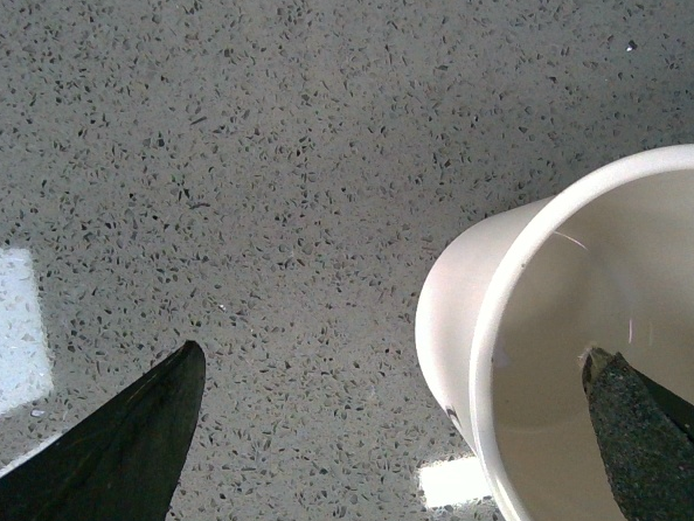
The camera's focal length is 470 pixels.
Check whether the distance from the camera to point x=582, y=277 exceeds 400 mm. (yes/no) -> No
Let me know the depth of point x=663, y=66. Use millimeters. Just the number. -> 178
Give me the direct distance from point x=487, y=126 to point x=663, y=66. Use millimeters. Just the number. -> 74
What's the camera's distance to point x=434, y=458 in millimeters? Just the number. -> 168
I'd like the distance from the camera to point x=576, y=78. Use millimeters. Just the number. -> 175
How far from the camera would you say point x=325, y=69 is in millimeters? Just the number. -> 171
